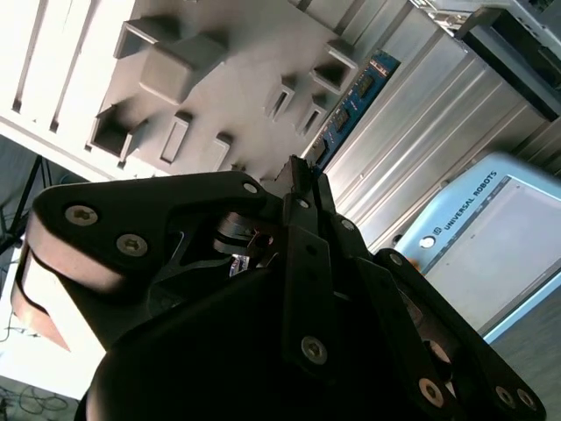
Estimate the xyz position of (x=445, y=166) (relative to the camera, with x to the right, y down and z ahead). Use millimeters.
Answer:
(187, -47, 389)

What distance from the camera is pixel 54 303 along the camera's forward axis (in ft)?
0.251

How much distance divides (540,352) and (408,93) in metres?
2.231

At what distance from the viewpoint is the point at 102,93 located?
35.6cm

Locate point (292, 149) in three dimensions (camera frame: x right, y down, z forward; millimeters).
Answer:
(14, -63, 378)

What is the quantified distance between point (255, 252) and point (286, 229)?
0.018m

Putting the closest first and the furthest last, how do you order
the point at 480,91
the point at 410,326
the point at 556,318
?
the point at 410,326, the point at 480,91, the point at 556,318

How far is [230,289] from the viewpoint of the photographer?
0.080 meters

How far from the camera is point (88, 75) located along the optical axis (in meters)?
0.347

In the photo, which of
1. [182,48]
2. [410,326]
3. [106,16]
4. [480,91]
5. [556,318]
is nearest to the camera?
[410,326]

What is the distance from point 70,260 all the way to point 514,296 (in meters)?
0.545

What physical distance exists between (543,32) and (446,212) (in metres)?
0.230

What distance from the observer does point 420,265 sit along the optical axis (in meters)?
0.416

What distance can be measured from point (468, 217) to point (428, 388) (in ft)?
1.183

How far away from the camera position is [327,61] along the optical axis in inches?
12.48

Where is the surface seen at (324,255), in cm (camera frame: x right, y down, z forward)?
(1.3, 1.3, 9.8)

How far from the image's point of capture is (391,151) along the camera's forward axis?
0.382 m

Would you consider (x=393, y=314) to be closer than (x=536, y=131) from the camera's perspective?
Yes

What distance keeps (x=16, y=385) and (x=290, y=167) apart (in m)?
2.592

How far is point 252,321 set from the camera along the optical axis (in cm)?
7.5

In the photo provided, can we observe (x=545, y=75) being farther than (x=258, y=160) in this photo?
No

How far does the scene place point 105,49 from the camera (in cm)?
33.3

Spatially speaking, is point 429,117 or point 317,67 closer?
point 317,67
